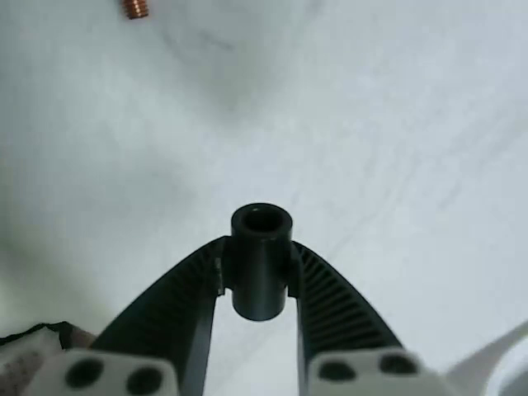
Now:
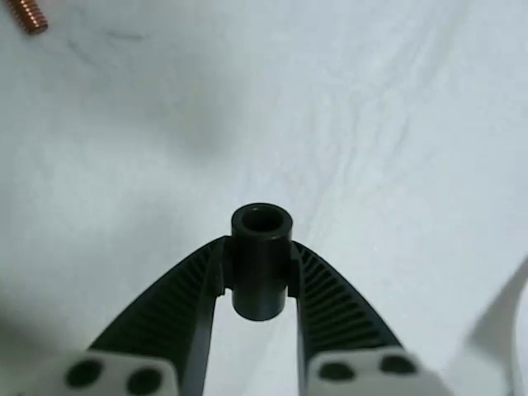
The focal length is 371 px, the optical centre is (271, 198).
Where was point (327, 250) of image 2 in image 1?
[353, 272]
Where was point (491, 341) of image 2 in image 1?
[469, 381]
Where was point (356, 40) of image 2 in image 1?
[447, 94]
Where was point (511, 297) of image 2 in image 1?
[500, 350]
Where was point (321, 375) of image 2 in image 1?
on the gripper
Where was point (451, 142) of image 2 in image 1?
[500, 209]
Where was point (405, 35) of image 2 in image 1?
[494, 103]
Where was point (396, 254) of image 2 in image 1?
[413, 291]
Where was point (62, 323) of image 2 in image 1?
[96, 273]
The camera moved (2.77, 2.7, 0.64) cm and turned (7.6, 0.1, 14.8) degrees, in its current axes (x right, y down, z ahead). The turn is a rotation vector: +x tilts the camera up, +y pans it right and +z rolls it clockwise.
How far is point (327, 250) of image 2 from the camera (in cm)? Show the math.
Match in image 1: (353, 272)
Lens distortion: small
Corrected for the turn = (353, 272) rotated by (-7.6, -0.1, -14.8) degrees = (378, 300)
Shift in x = 378 − 327 = 51 px
Pixels from centre = 378 − 271 = 107 px
Depth = (focal length × move right − pixels from centre × move ahead) ÷ shift = (371 × 2.77 − 107 × 0.64) ÷ 51 = (1027.67 − 68.48) ÷ 51 = 959.19 ÷ 51 = 18.8 cm
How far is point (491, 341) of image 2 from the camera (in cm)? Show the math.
Match in image 1: (469, 381)
Lens distortion: small
Corrected for the turn = (469, 381) rotated by (-7.6, -0.1, -14.8) degrees = (531, 383)
Shift in y = 383 − 341 = 42 px
Pixels from centre = 383 − 198 = 185 px
Depth = (focal length × move down − pixels from centre × move ahead) ÷ shift = (371 × 2.7 − 185 × 0.64) ÷ 42 = (1001.7 − 118.4) ÷ 42 = 883.3 ÷ 42 = 21.0 cm
